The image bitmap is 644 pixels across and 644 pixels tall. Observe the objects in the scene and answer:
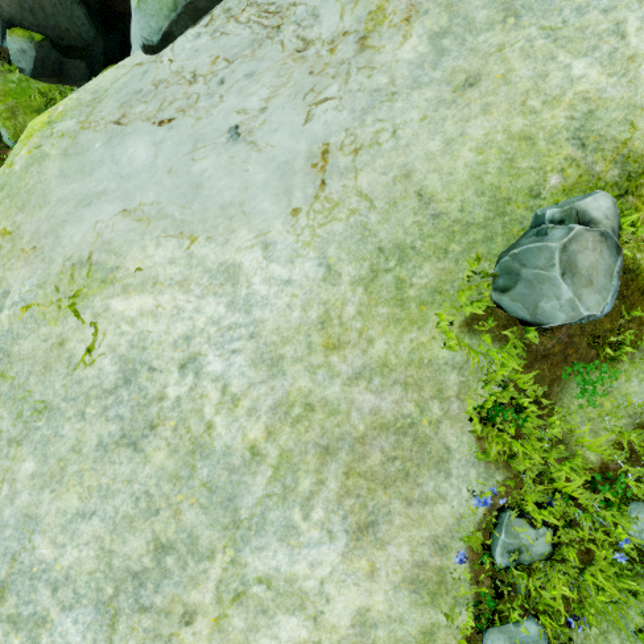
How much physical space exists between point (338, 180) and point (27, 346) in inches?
184

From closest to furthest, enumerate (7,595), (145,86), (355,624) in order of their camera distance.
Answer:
1. (355,624)
2. (7,595)
3. (145,86)

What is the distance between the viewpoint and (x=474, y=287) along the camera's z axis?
4441 mm

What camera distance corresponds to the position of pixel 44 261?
6009 millimetres

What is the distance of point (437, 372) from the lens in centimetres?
477

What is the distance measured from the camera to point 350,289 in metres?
4.86

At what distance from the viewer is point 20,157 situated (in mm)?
6875

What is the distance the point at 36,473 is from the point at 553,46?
7993 millimetres

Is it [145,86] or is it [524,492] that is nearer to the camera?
[524,492]

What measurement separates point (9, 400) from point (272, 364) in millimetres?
3644

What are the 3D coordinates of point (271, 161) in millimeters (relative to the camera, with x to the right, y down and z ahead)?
(-636, -2022, 5248)

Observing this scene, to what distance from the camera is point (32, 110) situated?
446 inches

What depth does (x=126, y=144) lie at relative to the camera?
6.29 metres

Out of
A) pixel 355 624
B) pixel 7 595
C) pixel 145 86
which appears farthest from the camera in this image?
pixel 145 86

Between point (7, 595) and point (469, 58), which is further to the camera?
point (7, 595)

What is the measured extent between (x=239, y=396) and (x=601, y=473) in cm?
414

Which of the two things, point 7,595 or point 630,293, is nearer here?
point 630,293

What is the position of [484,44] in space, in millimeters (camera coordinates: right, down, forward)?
(1907, -3251, 4823)

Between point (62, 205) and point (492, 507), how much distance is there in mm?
7102

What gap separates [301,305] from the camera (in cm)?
493

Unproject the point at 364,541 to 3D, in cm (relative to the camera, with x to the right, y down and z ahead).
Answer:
(48, 245, 480)

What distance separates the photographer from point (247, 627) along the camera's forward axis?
15.2ft

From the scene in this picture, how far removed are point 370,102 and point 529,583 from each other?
18.3 feet
